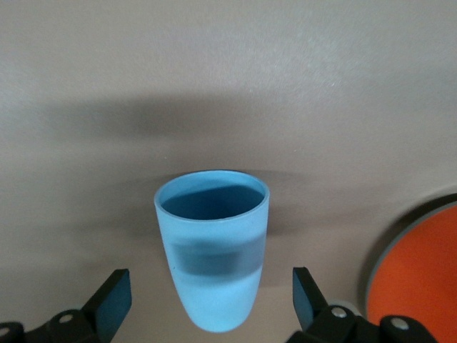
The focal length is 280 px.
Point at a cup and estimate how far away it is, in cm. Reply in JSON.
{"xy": [211, 211], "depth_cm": 22.2}
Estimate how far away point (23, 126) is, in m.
0.203
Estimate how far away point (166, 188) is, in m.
0.201
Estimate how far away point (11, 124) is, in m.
0.203
